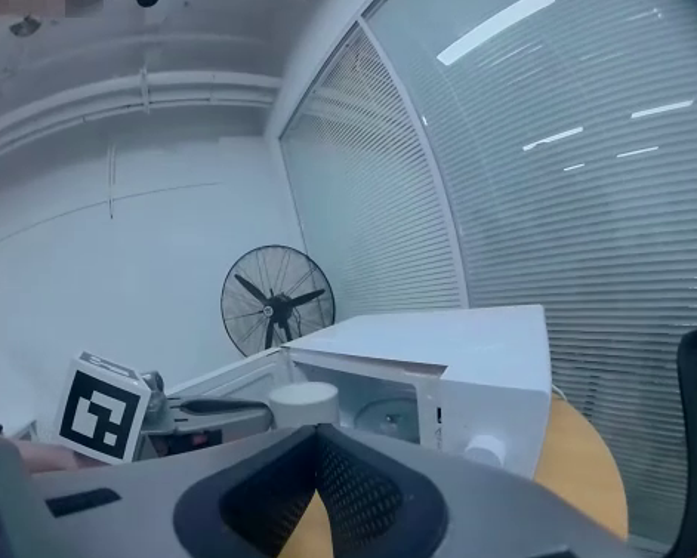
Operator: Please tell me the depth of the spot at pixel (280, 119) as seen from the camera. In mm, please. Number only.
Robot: 1543
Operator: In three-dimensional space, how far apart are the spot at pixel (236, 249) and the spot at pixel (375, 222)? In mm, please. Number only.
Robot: 1054
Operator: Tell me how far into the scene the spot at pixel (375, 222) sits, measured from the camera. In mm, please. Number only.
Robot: 1079
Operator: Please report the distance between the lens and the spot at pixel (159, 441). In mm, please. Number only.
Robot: 105
